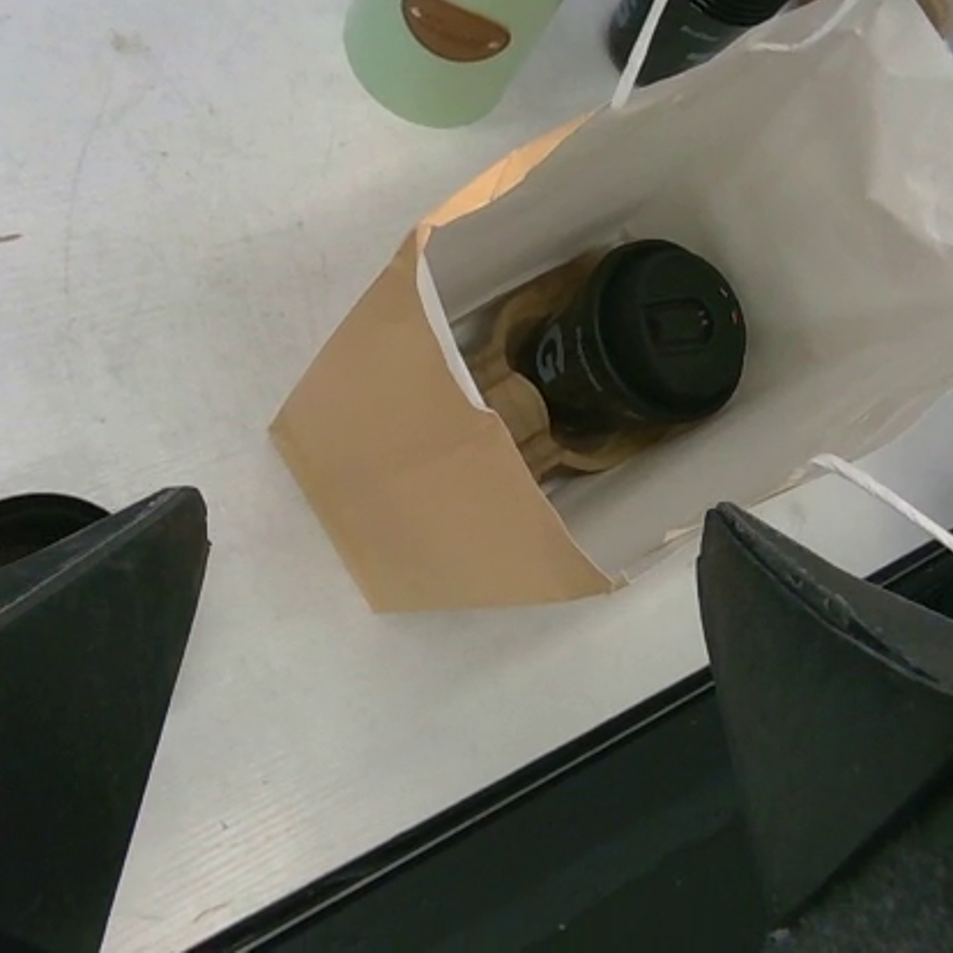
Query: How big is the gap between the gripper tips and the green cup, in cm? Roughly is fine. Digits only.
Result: 37
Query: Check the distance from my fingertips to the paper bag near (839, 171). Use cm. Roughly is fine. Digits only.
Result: 28
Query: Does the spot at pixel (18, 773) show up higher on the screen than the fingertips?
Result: no
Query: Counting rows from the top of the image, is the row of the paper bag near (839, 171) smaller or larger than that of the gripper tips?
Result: smaller
